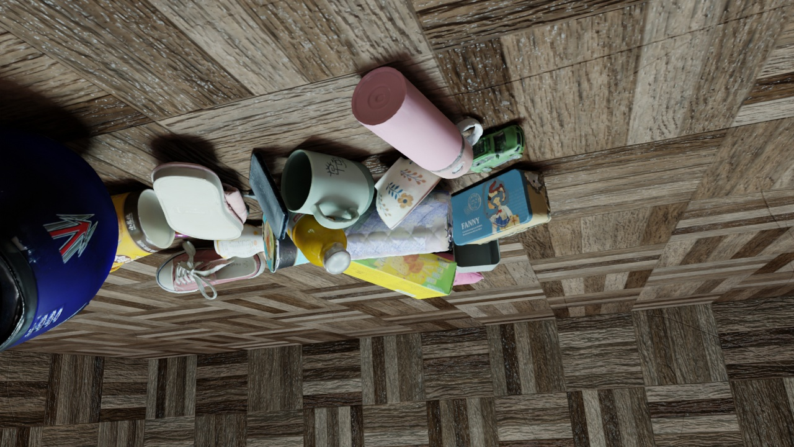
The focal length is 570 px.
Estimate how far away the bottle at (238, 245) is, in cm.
103.2
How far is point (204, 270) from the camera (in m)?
1.08
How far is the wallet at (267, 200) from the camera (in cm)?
79.1
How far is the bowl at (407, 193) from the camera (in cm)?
79.6
